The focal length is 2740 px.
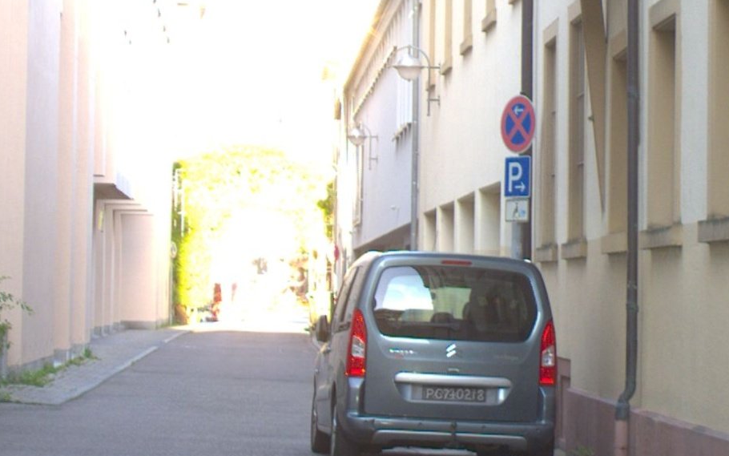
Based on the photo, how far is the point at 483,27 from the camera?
1558 inches

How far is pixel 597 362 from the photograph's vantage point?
980 inches

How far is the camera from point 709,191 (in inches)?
723

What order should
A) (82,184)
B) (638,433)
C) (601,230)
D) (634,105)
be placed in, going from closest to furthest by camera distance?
(638,433) < (634,105) < (601,230) < (82,184)

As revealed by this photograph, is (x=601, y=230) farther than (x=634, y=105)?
Yes

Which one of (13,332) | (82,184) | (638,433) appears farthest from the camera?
(82,184)

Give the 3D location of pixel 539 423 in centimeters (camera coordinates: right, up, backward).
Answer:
(138, -153, -2165)

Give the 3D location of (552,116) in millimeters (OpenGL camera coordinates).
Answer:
(1916, 1129, -27890)

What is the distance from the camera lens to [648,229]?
22.4 metres

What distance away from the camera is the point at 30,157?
37758 millimetres

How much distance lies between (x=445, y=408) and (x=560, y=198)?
7.51m

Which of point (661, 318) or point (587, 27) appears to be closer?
point (661, 318)

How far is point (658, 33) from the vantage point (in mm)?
20464

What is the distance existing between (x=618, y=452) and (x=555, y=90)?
6.65 meters

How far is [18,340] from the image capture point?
33136mm

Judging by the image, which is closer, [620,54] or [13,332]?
[620,54]

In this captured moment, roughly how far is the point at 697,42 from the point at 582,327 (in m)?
6.68

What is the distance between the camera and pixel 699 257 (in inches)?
726

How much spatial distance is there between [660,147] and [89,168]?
2773cm

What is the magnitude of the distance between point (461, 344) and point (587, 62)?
532 cm

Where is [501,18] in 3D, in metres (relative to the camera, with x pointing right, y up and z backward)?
(1.82, 2.77, -36.41)

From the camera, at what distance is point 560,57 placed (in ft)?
94.5

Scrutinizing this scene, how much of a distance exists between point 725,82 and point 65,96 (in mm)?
23204
